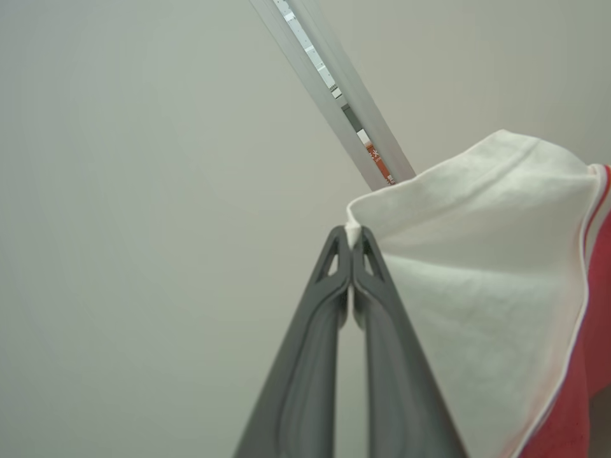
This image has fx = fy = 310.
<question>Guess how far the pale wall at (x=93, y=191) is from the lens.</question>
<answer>48.8 cm</answer>
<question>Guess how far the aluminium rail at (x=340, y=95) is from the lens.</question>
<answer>50.6 cm</answer>
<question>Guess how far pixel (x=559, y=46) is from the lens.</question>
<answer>51.5 cm</answer>
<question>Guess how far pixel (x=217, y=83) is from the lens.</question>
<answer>48.4 cm</answer>
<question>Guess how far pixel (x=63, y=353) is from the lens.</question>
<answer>51.2 cm</answer>
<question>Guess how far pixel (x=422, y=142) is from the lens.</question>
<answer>52.0 cm</answer>
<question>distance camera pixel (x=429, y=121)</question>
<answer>51.7 cm</answer>
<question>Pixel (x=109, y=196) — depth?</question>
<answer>49.1 cm</answer>
